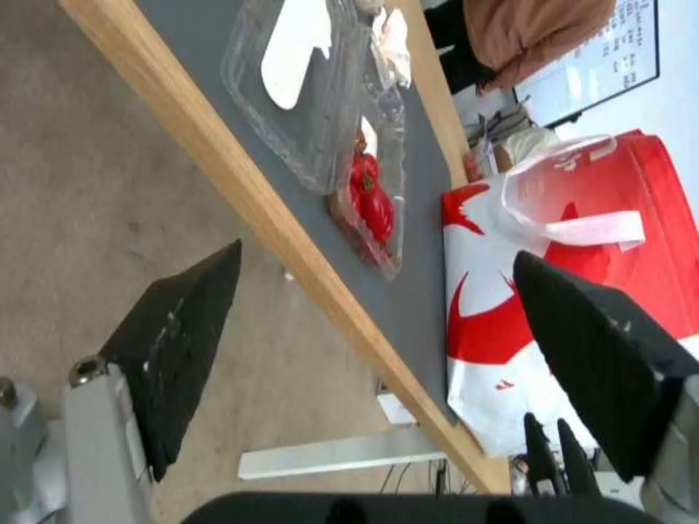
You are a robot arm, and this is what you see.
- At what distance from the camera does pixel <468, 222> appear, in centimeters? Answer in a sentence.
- In this image, the depth of pixel <468, 222> is roughly 54.2 cm.
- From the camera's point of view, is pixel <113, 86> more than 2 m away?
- Nope
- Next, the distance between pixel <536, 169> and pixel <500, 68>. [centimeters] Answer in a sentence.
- In the real scene, pixel <536, 169> and pixel <500, 68> are separated by 181.1 cm, point to point.
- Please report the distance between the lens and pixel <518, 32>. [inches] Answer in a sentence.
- From the viewpoint of this photo, pixel <518, 32> is 72.9 in away.
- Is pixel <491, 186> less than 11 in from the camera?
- Nope
